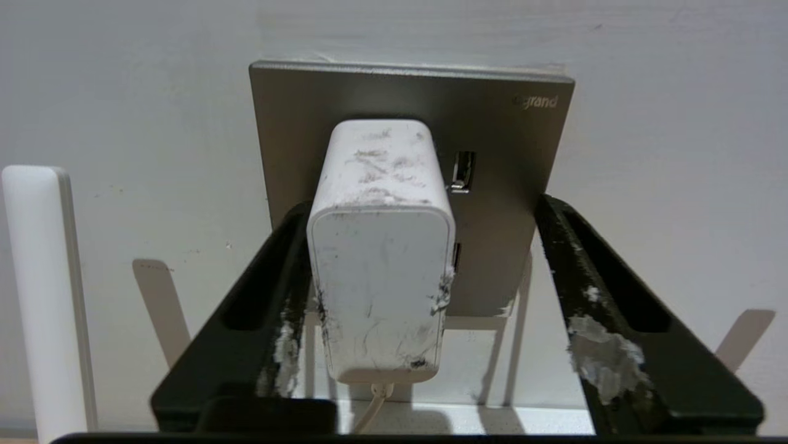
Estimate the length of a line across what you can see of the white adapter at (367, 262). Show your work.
Real span ≈ 2.8 cm
Edges: (310, 262), (453, 262)
Apparent span = 453 - 310 = 143 px
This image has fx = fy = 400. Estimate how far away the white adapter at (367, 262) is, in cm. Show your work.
Depth = focal length × real span / apparent span = 400 × 2.8 / 143 = 7.8 cm
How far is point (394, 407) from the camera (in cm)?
20.5
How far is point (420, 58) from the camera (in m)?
0.10
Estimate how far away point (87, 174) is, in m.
0.13
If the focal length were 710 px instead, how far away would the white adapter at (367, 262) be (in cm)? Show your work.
Depth = focal length × real span / apparent span = 710 × 2.8 / 143 = 13.9 cm
